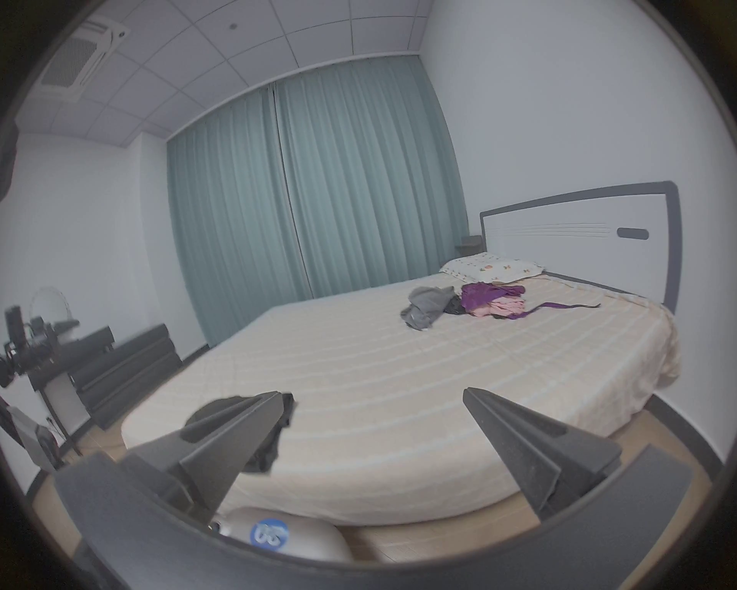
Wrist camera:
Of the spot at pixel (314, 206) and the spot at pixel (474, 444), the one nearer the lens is the spot at pixel (474, 444).
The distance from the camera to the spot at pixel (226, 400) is 0.44 meters.
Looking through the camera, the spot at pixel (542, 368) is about 0.37 meters away.
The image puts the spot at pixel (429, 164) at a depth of 1.69 meters.
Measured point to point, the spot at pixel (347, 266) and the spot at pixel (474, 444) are 1.78 meters apart.
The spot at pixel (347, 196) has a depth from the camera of 1.76 meters.
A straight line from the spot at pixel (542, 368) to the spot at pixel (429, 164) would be 1.97 meters long.
